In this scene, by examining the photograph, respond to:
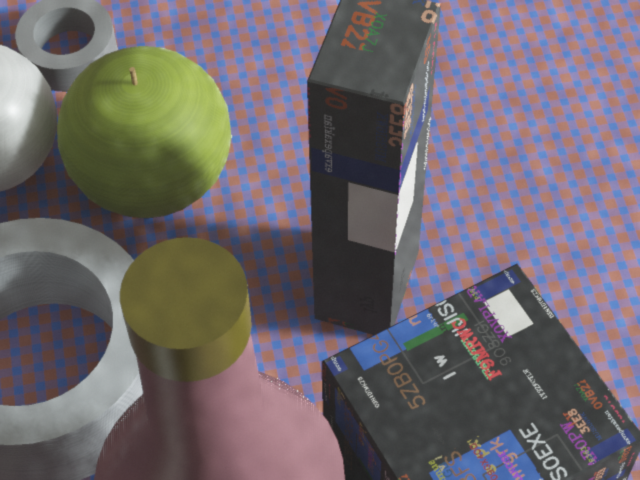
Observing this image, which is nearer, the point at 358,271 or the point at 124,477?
the point at 124,477

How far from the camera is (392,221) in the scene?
1.896 ft

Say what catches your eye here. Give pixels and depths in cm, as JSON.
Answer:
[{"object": "box", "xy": [369, 156], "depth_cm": 54.4}]

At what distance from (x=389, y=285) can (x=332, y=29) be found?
0.138 meters

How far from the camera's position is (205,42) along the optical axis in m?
0.760

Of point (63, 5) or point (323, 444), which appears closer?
point (323, 444)

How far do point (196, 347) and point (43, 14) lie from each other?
0.460 meters

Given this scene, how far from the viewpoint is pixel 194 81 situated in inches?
25.99

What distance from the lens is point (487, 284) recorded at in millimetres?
466

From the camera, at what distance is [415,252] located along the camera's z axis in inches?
26.60

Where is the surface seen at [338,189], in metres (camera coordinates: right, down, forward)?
(0.007, -0.020, 0.571)

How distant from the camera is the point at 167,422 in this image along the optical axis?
1.194ft

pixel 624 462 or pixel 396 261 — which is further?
pixel 396 261

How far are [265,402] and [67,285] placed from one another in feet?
0.951

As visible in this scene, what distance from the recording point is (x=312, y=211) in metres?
0.591

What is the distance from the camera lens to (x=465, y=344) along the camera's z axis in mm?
455

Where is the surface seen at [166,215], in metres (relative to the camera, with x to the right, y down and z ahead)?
(-0.074, -0.012, 0.683)

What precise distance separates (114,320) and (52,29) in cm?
21.1
